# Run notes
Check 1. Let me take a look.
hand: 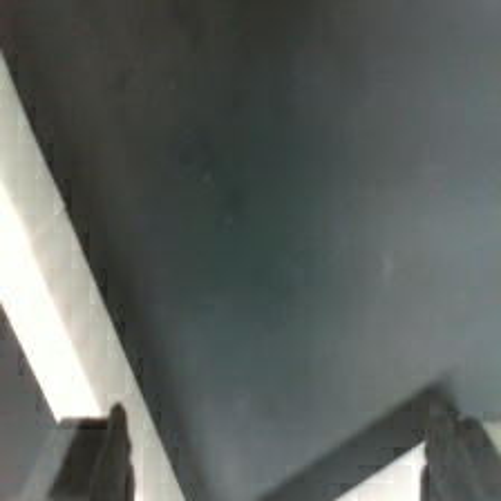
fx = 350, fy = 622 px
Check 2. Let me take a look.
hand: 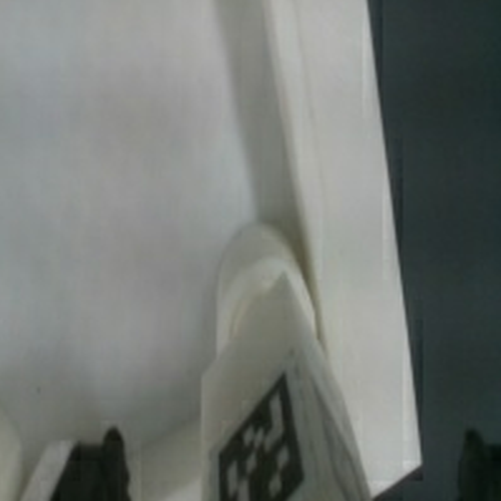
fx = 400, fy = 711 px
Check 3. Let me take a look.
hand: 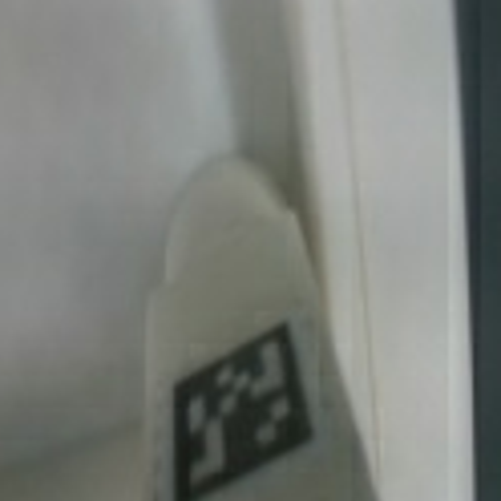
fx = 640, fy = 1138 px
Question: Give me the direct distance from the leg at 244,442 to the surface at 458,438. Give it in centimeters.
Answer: Straight line: 6.8 cm.

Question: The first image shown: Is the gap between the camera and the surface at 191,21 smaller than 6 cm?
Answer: Nope

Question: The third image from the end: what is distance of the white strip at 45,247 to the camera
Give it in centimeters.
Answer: That's 13.7 cm.

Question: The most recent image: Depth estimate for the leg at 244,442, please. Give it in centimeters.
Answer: Estimated at 9.3 cm.

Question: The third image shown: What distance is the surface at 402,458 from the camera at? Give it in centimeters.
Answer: 14.2 cm from the camera.

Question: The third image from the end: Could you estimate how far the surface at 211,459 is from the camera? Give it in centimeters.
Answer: Close to 19.7 cm.

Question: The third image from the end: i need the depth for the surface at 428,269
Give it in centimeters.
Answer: It's about 17.1 cm away.

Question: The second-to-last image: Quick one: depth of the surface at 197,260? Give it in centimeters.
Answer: It's about 15.0 cm away.

